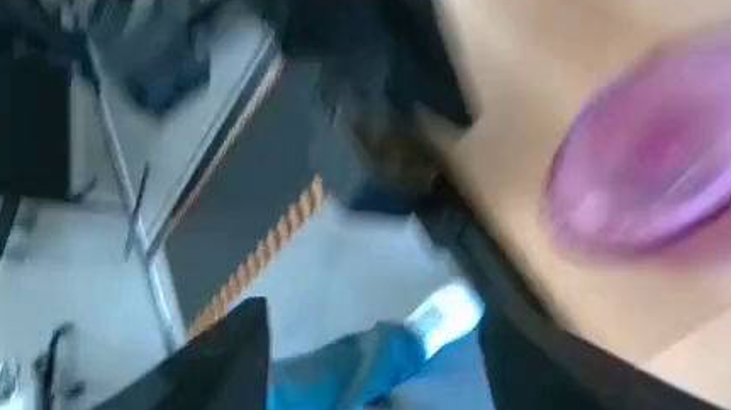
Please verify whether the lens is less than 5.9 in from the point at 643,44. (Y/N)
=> N
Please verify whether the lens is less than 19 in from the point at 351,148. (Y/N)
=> Y
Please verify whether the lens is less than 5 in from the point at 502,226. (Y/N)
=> N
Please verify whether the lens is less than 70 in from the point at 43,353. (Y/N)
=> N
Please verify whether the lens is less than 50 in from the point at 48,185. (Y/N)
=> N
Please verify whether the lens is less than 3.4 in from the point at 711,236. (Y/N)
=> N
